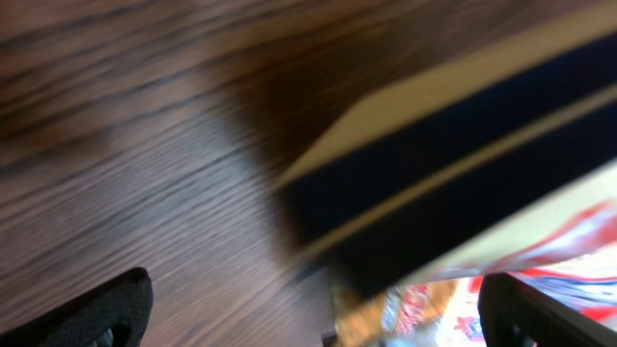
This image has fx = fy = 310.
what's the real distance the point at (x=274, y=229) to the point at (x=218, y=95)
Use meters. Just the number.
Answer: 0.080
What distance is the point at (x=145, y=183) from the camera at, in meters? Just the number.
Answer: 0.120
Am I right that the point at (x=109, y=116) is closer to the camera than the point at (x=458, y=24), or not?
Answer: Yep
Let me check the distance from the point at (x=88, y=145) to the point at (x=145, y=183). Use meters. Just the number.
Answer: 0.024
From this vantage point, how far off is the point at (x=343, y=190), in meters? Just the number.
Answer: 0.179
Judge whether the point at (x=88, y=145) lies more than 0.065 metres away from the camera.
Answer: Yep
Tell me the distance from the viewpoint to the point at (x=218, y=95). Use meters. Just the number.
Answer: 0.116
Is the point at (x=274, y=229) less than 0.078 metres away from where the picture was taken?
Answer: Nope
